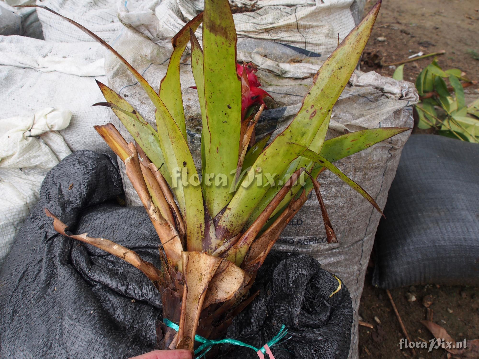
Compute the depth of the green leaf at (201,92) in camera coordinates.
It's 18.1 in away.
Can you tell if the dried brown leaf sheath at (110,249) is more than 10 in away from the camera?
Yes.
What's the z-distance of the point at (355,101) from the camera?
Its depth is about 28.1 in.
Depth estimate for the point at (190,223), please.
Looks like 19.0 in.
